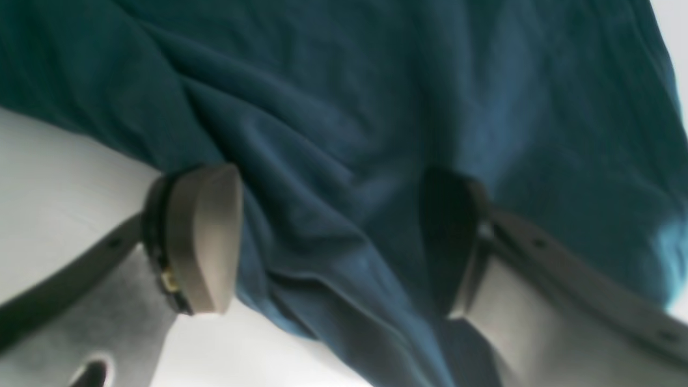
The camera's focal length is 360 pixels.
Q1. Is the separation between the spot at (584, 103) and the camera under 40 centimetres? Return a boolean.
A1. True

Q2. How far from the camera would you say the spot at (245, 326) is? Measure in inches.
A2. It's 6.5 inches away.

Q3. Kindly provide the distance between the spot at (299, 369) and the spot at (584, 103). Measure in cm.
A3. It comes to 18.2 centimetres.

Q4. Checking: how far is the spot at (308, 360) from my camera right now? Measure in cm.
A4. 16.1 centimetres or so.

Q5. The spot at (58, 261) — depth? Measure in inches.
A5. Roughly 6.8 inches from the viewpoint.

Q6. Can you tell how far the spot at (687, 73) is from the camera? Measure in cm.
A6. Approximately 17.9 centimetres.

